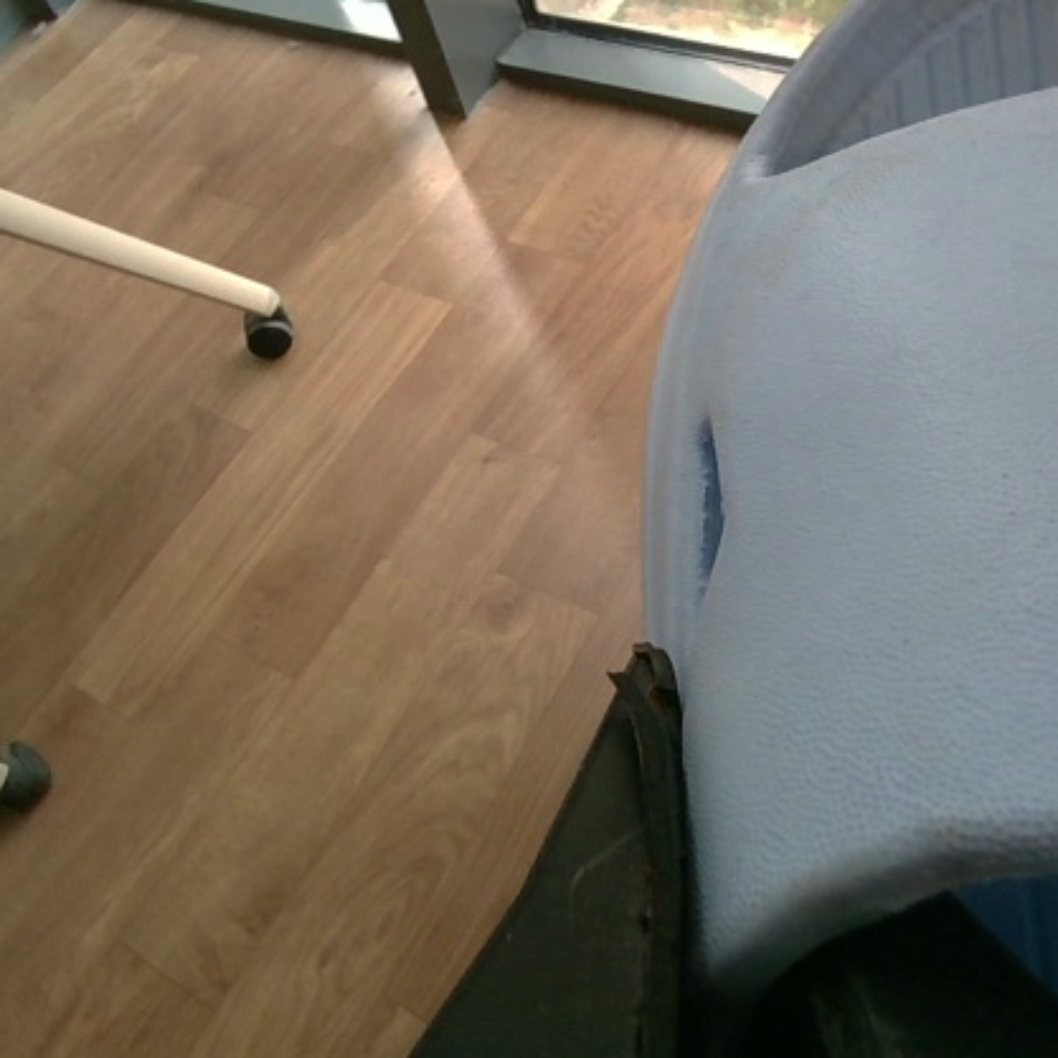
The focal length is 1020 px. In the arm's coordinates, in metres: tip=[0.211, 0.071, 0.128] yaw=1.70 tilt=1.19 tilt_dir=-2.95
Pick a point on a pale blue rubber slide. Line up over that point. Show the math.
Pale blue rubber slide: at (1054, 424)
Spot straight below the gripper: (683, 674)
Gap right in the picture ≈ 0.027 m
Gap up in the picture ≈ -0.002 m
Picture right, in the arm's axes = (cos(yaw), sin(yaw)) = (cos(1.70), sin(1.70)) = (-0.129, 0.992)
Picture up, in the arm's axes = (-sin(yaw), cos(yaw)) = (-0.992, -0.129)
Move = gap right * picture right + gap up * picture up = 0.027 * (-0.129, 0.992) + (-0.002) * (-0.992, -0.129) = (-0.001, 0.027) m
New position = tip + move = (0.211, 0.071) + (-0.001, 0.027) = (0.210, 0.098) m
Length of the move = sqrt((-0.001)^2 + 0.027^2) = 0.027 m
Lined up before the move (within 0.02 m)? 0.027 >= 0.02, so no
